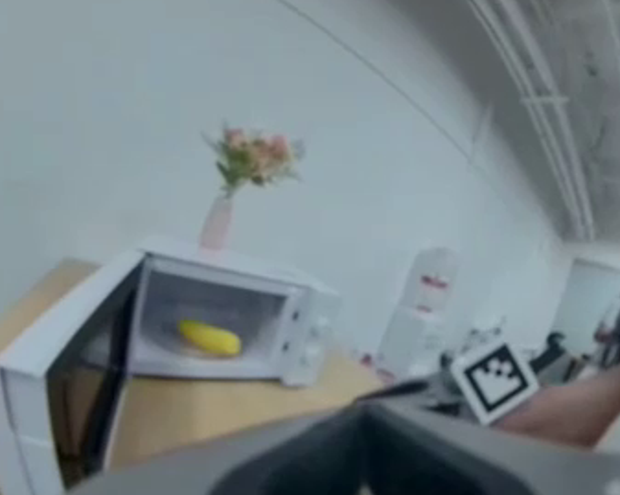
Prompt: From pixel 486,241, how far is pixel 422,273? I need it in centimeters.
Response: 116.5 cm.

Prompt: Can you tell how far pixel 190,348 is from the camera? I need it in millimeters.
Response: 576 mm.

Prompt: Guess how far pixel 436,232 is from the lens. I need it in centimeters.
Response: 200.0 cm.

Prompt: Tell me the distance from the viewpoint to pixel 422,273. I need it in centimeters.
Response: 185.7 cm.

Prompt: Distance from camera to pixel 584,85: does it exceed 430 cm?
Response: No.

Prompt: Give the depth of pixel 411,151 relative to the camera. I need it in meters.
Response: 1.715 m.

